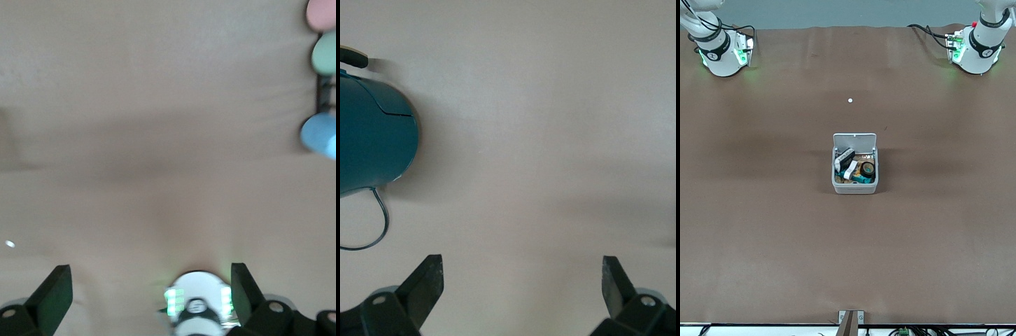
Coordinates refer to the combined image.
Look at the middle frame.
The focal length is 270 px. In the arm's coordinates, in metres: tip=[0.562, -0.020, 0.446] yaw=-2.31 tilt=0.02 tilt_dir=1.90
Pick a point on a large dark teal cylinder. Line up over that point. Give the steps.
Large dark teal cylinder: pixel (359, 136)
Going straight down, the gripper lands at: (537, 178)
Error right in the image ~ -0.264 m
Error up in the image ~ 0.094 m
Image right, in the arm's axes = (cos(yaw), sin(yaw)) = (cos(-2.31), sin(-2.31)) = (-0.674, -0.739)
Image up, in the arm's axes = (-sin(yaw), cos(yaw)) = (0.739, -0.674)
Move = error right * image right + error up * image up = -0.264 * (-0.674, -0.739) + 0.094 * (0.739, -0.674) = (0.247, 0.132) m
New position = tip + move = (0.562, -0.020) + (0.247, 0.132) = (0.809, 0.112) m
Distance to move = sqrt(0.247**2 + 0.132**2) = 0.280 m
Already lined up (within 0.02 m)? 0.280 >= 0.02, so no
